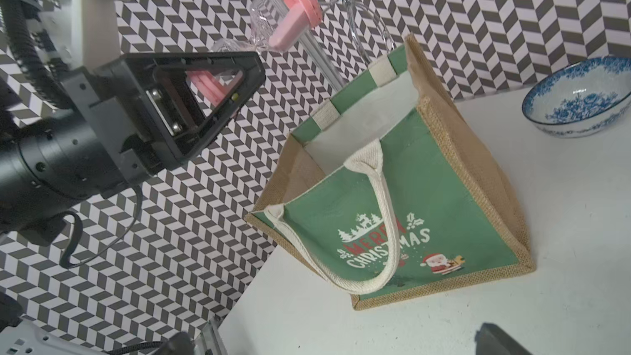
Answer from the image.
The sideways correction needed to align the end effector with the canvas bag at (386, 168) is 63 mm to the right.
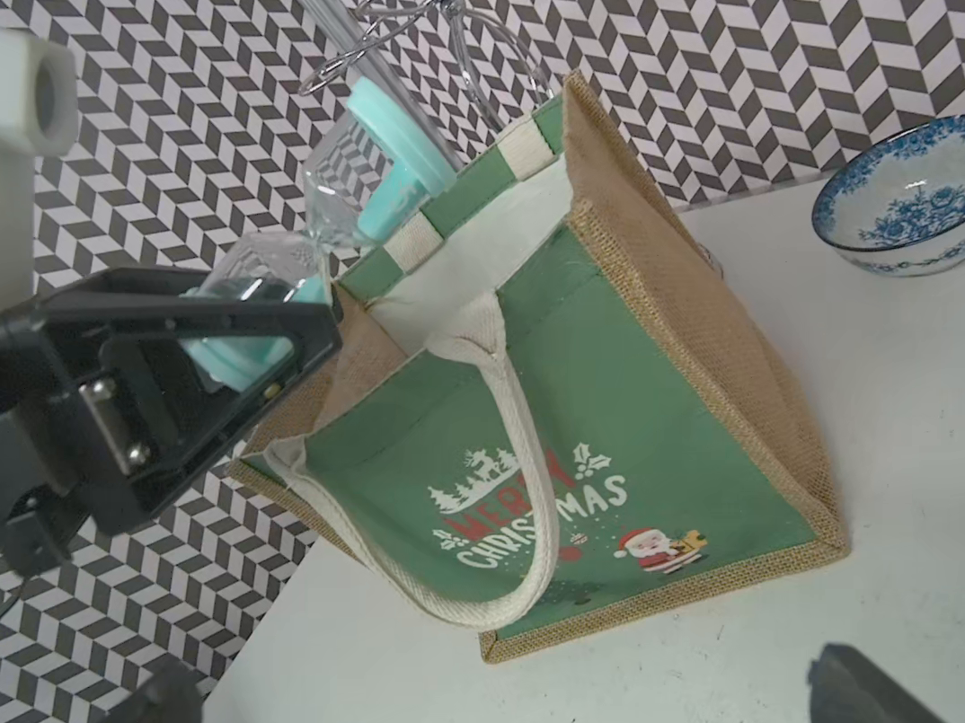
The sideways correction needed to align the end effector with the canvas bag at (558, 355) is 39 mm to the right.
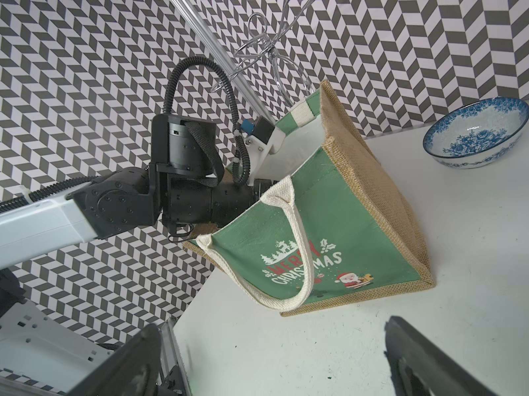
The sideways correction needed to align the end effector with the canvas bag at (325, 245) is 79 mm to the right.
